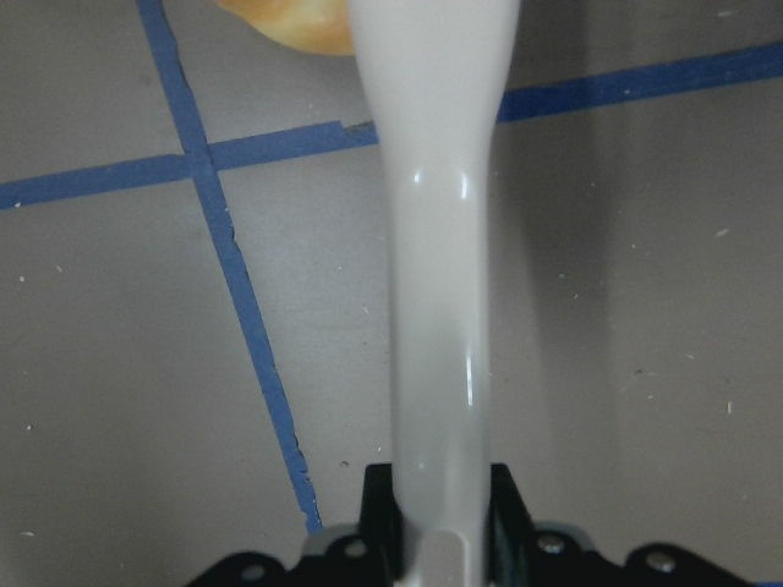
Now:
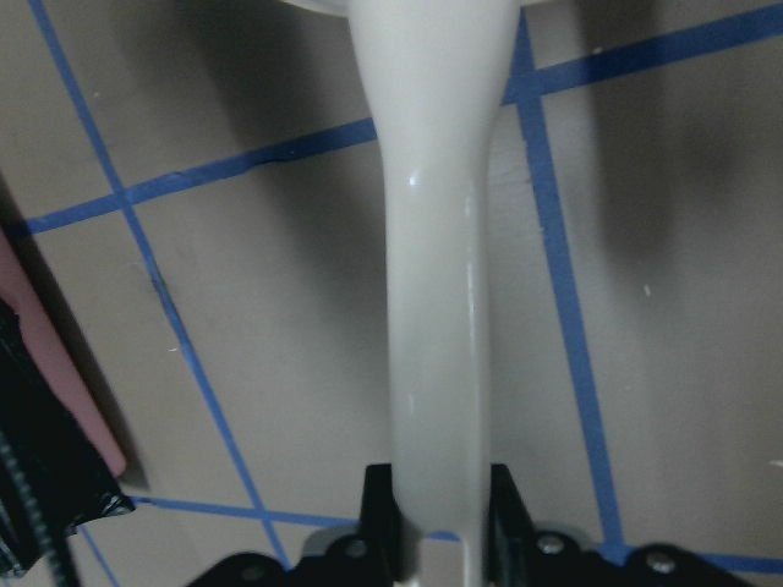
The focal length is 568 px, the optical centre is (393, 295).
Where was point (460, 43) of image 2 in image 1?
moved
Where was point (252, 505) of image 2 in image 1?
out of view
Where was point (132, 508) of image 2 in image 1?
out of view
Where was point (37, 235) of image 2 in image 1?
out of view
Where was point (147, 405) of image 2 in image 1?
out of view
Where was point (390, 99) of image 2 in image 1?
moved
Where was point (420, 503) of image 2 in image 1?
moved
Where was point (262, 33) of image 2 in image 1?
out of view
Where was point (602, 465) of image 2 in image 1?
out of view
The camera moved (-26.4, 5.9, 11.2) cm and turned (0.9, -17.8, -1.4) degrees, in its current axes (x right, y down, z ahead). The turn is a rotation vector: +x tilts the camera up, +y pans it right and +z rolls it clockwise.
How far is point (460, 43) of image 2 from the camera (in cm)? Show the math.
In image 1: it moved, so can't triangulate
Depth by eye ≈ 11.6 cm
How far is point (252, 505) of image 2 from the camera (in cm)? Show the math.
In image 1: out of view, so can't triangulate
Depth by eye ≈ 40.8 cm
